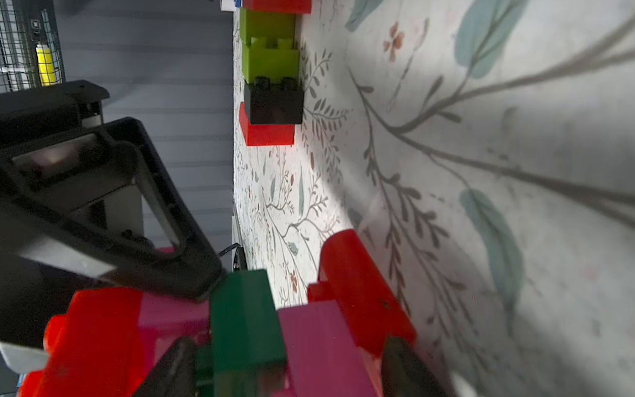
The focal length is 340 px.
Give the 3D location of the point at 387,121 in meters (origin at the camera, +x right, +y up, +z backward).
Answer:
(0.021, 0.023, -0.106)

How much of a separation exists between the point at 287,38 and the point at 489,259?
161mm

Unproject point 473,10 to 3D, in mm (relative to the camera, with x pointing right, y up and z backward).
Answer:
(33, 37, -70)

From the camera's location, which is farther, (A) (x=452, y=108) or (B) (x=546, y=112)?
(A) (x=452, y=108)

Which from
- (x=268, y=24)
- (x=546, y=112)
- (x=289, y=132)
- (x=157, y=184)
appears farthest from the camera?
(x=289, y=132)

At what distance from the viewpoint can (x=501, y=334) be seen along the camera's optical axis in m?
0.073

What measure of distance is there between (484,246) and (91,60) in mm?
730

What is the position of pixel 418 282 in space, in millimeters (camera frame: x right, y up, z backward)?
(27, -21, -98)

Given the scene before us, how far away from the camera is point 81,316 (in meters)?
0.098

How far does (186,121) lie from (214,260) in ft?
2.067

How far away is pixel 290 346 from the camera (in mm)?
97

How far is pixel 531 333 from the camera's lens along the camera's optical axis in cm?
6.6

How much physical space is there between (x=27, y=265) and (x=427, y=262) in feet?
0.468

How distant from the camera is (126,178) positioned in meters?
0.142

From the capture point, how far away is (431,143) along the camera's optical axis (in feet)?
0.287

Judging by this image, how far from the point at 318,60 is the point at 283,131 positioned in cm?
5.9

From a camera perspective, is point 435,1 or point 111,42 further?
point 111,42

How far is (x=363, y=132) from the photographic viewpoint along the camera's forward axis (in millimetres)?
122

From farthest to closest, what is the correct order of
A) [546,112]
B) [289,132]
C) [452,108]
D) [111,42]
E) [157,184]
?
[111,42]
[289,132]
[157,184]
[452,108]
[546,112]

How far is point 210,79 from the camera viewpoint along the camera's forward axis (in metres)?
0.643

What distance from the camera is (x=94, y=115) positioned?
0.143m

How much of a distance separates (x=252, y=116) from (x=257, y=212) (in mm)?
192

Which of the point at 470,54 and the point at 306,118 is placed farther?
the point at 306,118
